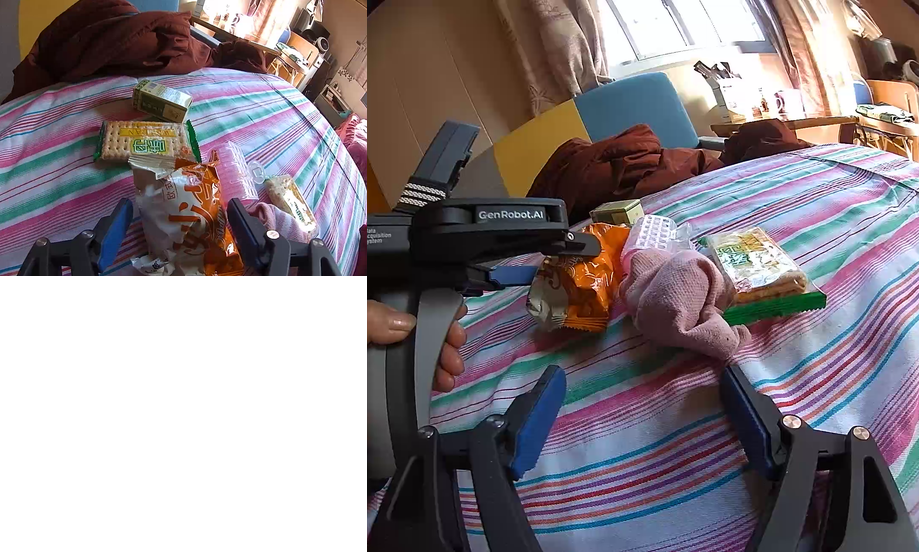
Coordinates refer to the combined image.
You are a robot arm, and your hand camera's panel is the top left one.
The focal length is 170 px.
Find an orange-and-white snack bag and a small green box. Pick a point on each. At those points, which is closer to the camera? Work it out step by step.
Orange-and-white snack bag: pixel (186, 226), depth ≈ 9.3 cm
Small green box: pixel (161, 100), depth ≈ 19.1 cm
Compare the depths: 9.3 < 19.1
Closer: orange-and-white snack bag
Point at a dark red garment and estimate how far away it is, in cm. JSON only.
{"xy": [117, 35], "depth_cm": 17.0}
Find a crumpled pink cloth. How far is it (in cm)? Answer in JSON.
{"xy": [279, 218], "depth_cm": 13.3}
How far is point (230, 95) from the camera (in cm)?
29.6
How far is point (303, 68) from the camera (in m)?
1.173
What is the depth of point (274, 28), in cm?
99.1
